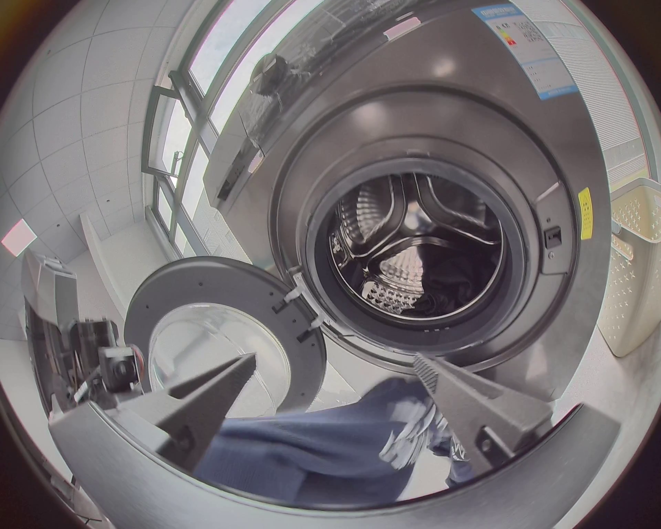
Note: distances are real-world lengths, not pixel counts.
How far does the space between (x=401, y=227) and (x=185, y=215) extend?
285.7 centimetres

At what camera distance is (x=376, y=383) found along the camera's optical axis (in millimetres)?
406

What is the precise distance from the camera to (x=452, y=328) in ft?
0.886

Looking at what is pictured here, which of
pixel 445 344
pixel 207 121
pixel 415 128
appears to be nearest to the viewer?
pixel 415 128

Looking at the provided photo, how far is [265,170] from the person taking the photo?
0.240 metres

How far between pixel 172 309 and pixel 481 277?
0.589 meters

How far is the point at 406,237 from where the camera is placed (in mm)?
481

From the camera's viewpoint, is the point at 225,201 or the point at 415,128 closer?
the point at 415,128

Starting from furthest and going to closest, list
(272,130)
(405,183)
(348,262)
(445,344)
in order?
1. (348,262)
2. (405,183)
3. (445,344)
4. (272,130)

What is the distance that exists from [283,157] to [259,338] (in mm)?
299

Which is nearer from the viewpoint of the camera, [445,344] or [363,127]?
[363,127]

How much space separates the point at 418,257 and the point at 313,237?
0.362 meters

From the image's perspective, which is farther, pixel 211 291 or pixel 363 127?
pixel 211 291

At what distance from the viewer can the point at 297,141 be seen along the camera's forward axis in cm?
19.6

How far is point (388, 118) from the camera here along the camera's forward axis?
5.71 inches

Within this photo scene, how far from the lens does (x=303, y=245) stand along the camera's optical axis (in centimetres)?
28.9

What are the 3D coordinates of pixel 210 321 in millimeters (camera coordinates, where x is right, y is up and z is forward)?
(-212, -100, 268)

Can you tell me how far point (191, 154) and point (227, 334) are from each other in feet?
6.996

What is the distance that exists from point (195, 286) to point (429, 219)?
21.36 inches

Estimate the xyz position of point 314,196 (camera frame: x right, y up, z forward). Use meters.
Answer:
(-0.023, 0.093, 0.236)

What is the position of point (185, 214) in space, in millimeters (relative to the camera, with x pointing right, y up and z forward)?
(-2103, 713, 2073)

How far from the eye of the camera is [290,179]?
0.237 m

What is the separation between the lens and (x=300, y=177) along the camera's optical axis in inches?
9.06
